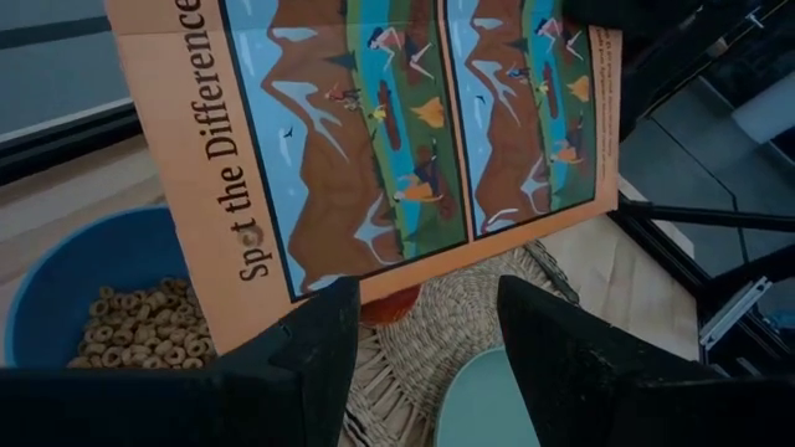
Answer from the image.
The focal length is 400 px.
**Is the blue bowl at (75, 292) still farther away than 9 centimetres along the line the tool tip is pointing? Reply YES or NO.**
YES

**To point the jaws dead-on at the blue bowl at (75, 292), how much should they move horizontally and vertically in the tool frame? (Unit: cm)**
20.9 centimetres left, 6.5 centimetres down

